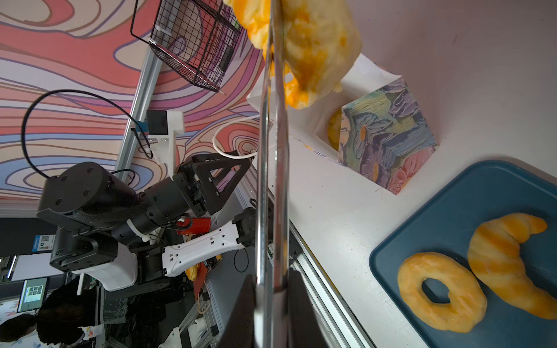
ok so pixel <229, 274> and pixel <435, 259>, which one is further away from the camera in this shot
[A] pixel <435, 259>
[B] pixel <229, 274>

[B] pixel <229, 274>

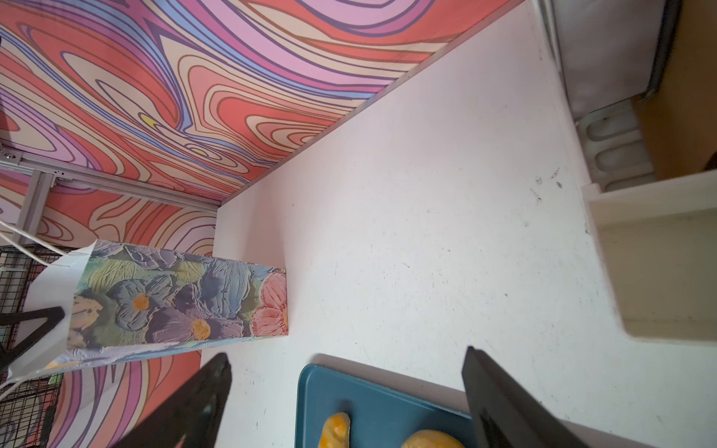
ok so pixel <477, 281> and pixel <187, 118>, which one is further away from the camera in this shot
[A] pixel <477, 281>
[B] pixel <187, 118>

[B] pixel <187, 118>

